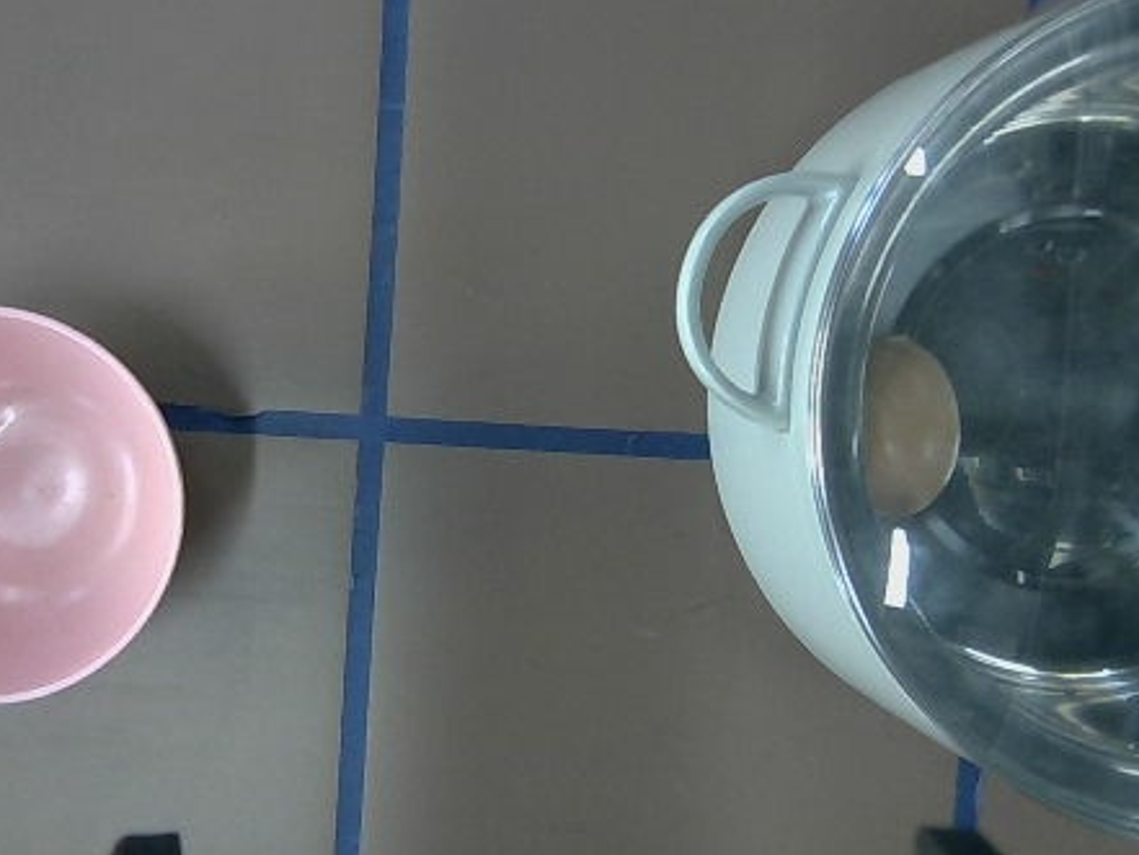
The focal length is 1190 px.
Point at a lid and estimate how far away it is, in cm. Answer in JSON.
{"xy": [1042, 412], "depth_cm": 42.0}
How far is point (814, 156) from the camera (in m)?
0.413
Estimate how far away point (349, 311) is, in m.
0.454
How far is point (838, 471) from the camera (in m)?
0.332
